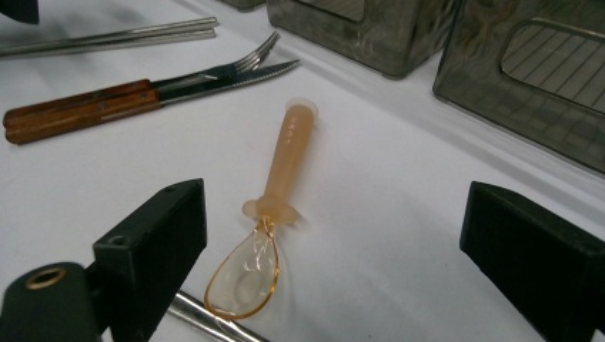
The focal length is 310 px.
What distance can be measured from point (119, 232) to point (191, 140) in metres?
0.142

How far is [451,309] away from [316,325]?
0.177 ft

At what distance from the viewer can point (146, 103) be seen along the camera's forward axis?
8.45 inches

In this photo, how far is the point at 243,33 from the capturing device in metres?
0.287

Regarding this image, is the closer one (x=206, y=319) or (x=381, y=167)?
(x=206, y=319)

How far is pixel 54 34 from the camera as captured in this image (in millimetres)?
315

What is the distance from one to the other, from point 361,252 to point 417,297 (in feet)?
0.094

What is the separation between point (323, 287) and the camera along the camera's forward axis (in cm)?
13.2

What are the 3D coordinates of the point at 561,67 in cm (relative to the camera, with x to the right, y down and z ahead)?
(18.4, -7.3, 21.8)

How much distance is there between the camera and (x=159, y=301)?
68mm

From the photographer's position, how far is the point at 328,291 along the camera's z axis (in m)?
0.131

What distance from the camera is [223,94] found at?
8.93 inches

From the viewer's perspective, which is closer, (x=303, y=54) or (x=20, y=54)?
(x=303, y=54)

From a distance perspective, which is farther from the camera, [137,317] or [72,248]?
[72,248]

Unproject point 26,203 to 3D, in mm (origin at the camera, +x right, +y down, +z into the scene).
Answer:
(-157, 18, 175)

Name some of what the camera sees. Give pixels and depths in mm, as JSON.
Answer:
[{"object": "pale handle", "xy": [286, 163], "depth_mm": 170}, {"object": "thin metal rod", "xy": [207, 318], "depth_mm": 125}]

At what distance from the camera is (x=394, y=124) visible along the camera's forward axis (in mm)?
193

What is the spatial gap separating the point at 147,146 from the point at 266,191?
0.299 feet
